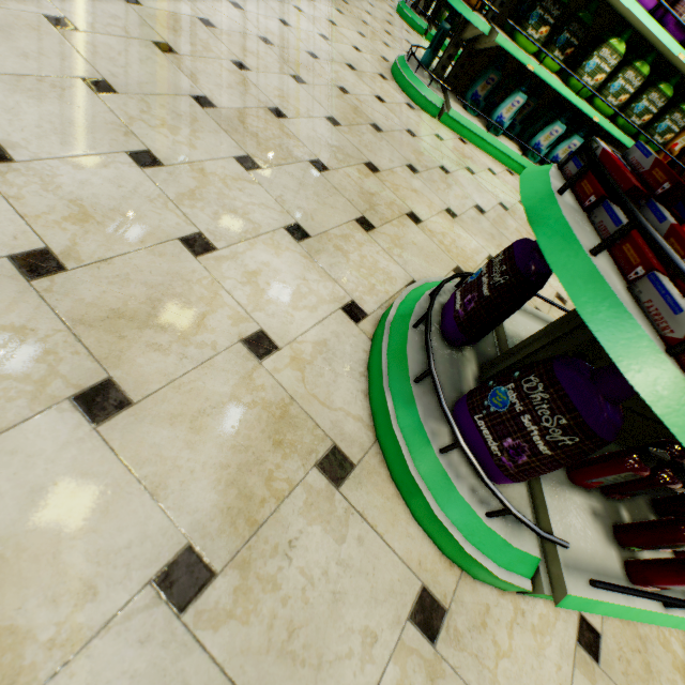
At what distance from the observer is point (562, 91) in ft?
10.0

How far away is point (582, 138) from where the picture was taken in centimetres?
342

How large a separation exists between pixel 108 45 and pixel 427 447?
2.22m

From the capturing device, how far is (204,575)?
739 mm

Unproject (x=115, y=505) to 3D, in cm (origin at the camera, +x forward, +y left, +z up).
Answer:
(73, 49, -35)

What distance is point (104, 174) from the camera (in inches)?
46.5

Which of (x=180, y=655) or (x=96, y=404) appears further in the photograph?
(x=96, y=404)

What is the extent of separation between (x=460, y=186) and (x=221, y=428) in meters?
2.62

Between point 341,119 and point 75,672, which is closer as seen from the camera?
point 75,672

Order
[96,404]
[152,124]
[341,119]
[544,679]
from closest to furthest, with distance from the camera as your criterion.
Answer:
[96,404] < [544,679] < [152,124] < [341,119]

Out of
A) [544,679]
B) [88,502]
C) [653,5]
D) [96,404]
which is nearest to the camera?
[88,502]

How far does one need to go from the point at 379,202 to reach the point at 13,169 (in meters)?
1.55

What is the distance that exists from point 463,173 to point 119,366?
2964 millimetres

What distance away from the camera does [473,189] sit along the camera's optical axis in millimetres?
2787

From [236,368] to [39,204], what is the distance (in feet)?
2.49

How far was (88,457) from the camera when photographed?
2.48 ft

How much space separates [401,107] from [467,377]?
289 centimetres

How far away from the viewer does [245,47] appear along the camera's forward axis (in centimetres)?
225

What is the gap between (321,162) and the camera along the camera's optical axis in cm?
191

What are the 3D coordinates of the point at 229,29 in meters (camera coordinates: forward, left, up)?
(2.29, 0.75, 2.09)

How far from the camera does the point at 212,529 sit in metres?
0.79

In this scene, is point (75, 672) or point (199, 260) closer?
point (75, 672)

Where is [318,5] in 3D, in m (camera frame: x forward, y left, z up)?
(3.62, 0.25, 3.56)
